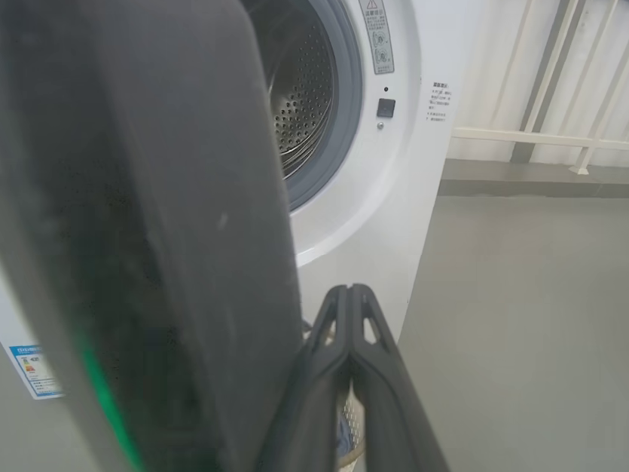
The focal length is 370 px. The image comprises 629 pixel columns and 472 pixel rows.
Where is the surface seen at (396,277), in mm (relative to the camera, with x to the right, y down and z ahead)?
(127, 66, 572)

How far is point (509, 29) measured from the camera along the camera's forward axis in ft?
4.10

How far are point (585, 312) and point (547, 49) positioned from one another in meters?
1.05

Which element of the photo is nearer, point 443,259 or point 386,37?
point 386,37

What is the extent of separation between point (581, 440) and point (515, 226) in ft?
2.60

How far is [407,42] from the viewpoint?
1.329 ft

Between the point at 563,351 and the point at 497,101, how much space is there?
1034 mm

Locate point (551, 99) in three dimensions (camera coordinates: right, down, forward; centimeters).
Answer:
(96.1, -55.3, 139.8)

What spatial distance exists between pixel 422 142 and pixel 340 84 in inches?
4.95

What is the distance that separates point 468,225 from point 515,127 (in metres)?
0.62

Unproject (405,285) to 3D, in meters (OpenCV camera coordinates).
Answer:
(0.144, 0.079, 0.583)

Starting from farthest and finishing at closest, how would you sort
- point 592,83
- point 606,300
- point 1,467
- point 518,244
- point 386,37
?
1. point 592,83
2. point 518,244
3. point 606,300
4. point 1,467
5. point 386,37

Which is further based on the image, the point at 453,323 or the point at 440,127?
the point at 453,323

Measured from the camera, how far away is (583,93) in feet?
4.50

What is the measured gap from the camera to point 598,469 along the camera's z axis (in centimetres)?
51.9

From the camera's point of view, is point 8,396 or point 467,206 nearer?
point 8,396

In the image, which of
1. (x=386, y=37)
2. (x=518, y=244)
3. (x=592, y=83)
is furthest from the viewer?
(x=592, y=83)

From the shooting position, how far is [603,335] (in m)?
0.77

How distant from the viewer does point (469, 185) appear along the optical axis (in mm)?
1405

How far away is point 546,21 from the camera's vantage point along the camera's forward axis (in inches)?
49.52

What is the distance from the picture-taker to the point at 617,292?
918mm

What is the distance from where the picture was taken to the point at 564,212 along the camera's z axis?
1.36 metres

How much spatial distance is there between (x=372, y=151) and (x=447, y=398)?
1.451 feet
